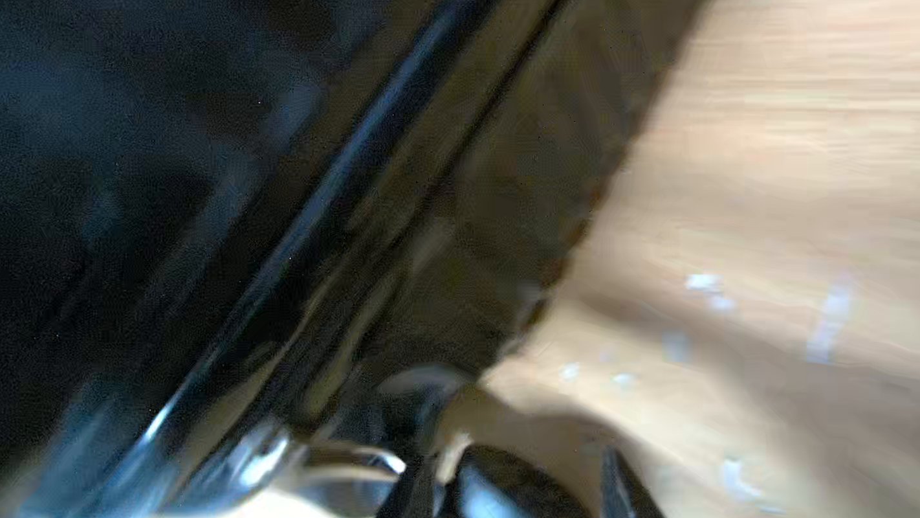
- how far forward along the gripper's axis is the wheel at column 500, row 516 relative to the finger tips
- 1.6 cm
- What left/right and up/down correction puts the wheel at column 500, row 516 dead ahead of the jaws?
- right: 0.0 cm; down: 3.8 cm
